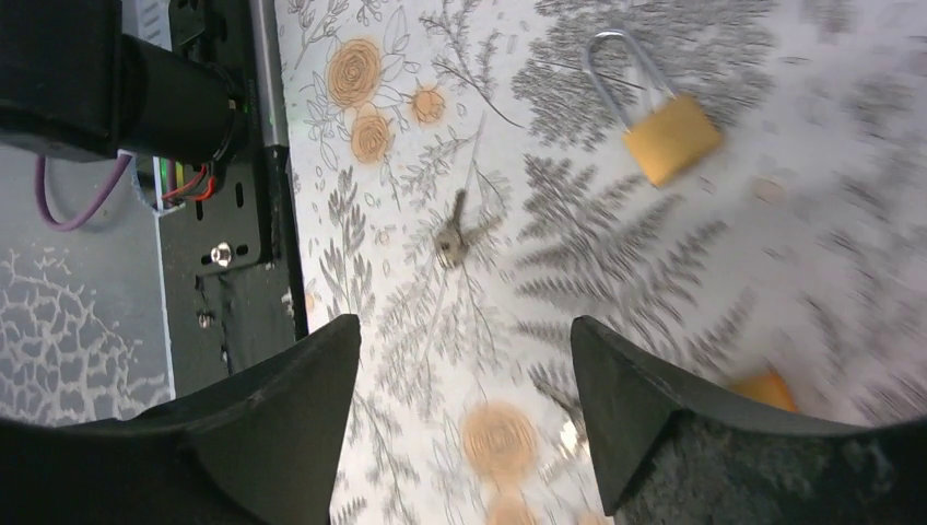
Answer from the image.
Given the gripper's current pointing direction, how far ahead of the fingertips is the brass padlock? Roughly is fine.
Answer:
8 centimeters.
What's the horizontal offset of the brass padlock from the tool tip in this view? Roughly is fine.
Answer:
Right: 8 centimeters.
